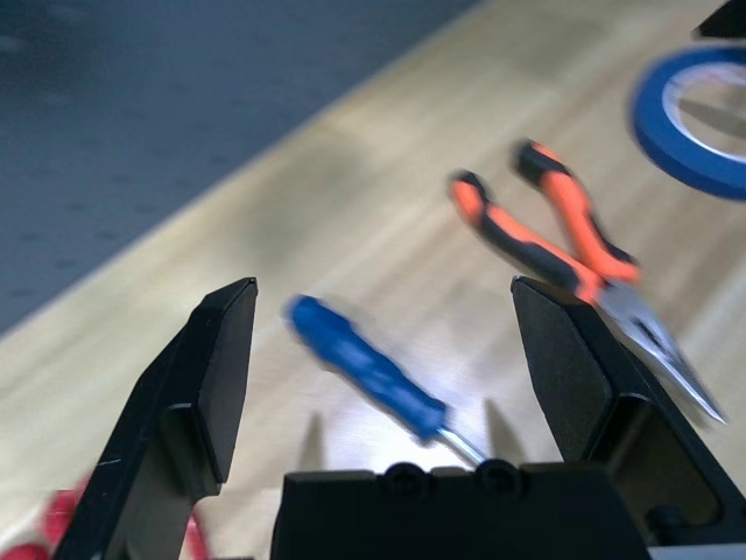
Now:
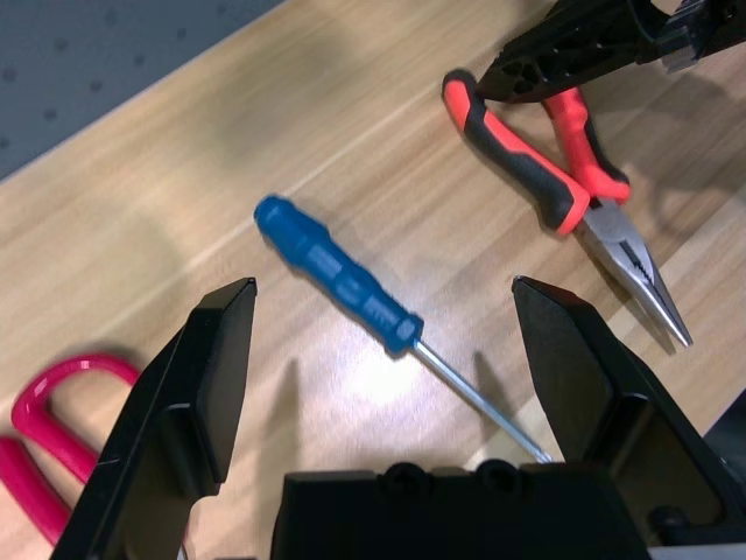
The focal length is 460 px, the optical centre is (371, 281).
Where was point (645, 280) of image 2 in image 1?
[662, 354]
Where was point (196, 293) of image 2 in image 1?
hidden
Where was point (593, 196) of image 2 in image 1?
[602, 277]
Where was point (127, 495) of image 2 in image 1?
on the gripper
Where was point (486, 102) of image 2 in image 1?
[490, 196]
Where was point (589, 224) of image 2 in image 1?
[599, 303]
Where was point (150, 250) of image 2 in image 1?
hidden
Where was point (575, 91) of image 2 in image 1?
[573, 184]
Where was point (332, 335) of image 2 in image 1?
[360, 426]
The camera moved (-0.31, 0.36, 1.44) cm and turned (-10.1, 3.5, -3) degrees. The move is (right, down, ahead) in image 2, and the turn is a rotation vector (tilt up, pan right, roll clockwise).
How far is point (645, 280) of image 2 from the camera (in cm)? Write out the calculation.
Match in image 1: (662, 354)
Lens distortion: small
Corrected for the turn = (662, 354) rotated by (10.1, -3.5, 3) degrees = (618, 285)
Shift in x = 618 − 645 = -27 px
Pixels from centre = 618 − 371 = 247 px
Depth = (focal length × move right − pixels from centre × move ahead) / shift = (460 × (-0.31) − 247 × 1.44) / (-27) = (-142.6 − 355.68) / (-27) = -498.28 / (-27) = 18.5 cm
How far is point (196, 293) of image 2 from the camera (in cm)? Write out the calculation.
Match in image 1: hidden, so can't triangulate
Estimated depth ≈ 20.4 cm
